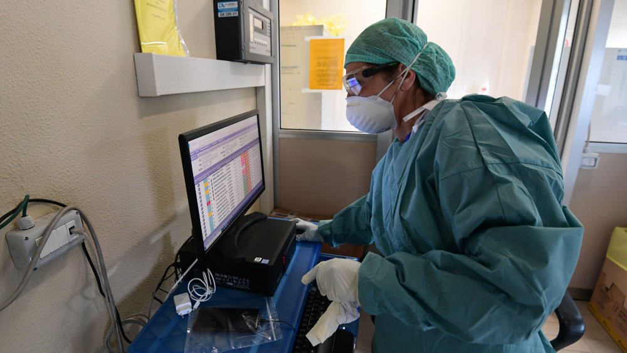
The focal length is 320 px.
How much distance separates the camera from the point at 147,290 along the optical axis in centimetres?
100

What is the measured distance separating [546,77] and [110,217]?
2.02 metres

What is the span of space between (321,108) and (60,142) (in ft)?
4.52

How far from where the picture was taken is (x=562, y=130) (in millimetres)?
1806

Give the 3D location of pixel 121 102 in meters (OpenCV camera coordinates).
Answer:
(-0.49, -0.19, 0.82)

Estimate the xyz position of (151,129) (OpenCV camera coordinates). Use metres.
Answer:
(-0.48, -0.14, 0.95)

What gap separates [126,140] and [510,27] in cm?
185

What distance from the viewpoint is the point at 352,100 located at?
3.47ft

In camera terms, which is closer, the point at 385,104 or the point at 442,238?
the point at 442,238

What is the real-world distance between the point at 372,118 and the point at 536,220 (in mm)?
561

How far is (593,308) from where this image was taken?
1.96m

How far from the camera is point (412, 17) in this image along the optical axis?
170 cm

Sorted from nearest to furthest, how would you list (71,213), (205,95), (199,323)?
(71,213), (199,323), (205,95)

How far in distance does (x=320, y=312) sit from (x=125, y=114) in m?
0.77

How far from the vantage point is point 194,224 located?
0.77 meters

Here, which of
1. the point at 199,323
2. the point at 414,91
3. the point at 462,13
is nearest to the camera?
the point at 199,323

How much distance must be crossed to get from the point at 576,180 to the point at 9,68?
2.45 m

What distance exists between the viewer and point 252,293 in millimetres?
942

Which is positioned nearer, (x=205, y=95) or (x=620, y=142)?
(x=205, y=95)

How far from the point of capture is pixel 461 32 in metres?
1.70

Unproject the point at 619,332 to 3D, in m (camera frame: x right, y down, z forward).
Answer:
(1.67, 0.85, 1.75)

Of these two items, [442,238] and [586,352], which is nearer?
[442,238]

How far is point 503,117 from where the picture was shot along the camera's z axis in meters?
0.73
